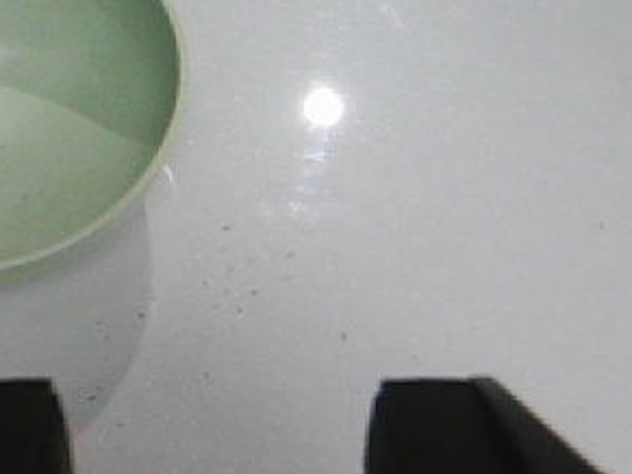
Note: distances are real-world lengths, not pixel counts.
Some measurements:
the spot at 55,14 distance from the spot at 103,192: 6.6 cm
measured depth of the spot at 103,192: 34.9 cm
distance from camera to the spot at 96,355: 34.1 cm
